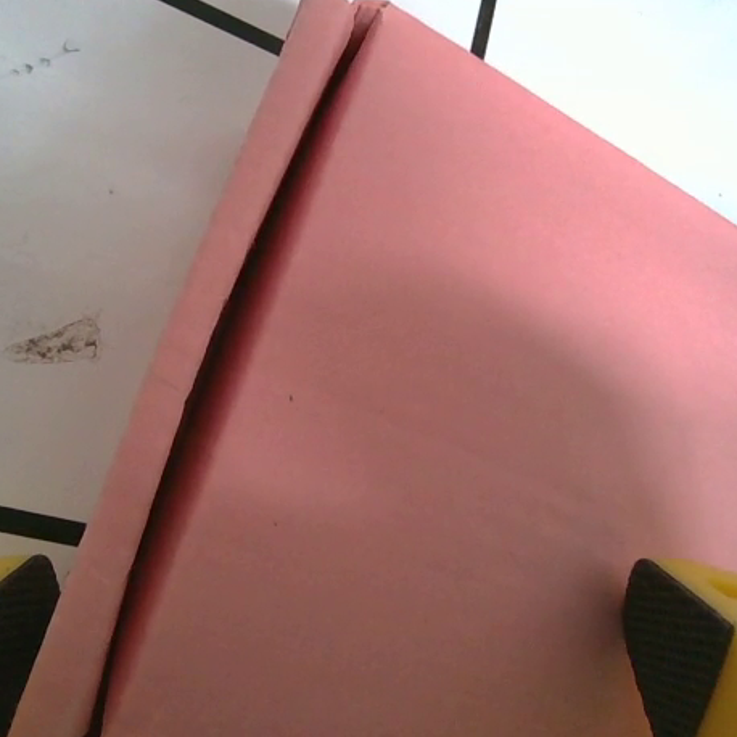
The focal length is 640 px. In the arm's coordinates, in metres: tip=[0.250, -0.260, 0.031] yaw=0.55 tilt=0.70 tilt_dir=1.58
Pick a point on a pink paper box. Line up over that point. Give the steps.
Pink paper box: at (464, 419)
Where the gripper would land: (341, 587)
Error right in the image ≈ 0.012 m
Error up in the image ≈ 0.025 m
Image right, in the arm's axes = (cos(yaw), sin(yaw)) = (cos(0.55), sin(0.55)) = (0.853, 0.523)
Image up, in the arm's axes = (-sin(yaw), cos(yaw)) = (-0.523, 0.853)
Move = error right · image right + error up · image up = 0.012 · (0.853, 0.523) + 0.025 · (-0.523, 0.853) = (-0.003, 0.028) m
Target = tip + move = (0.250, -0.260) + (-0.003, 0.028) = (0.247, -0.232) m
Length of the move = √((-0.003)² + 0.028²) = 0.028 m
Already lined up (within 0.02 m)? 0.028 ≥ 0.02, so no
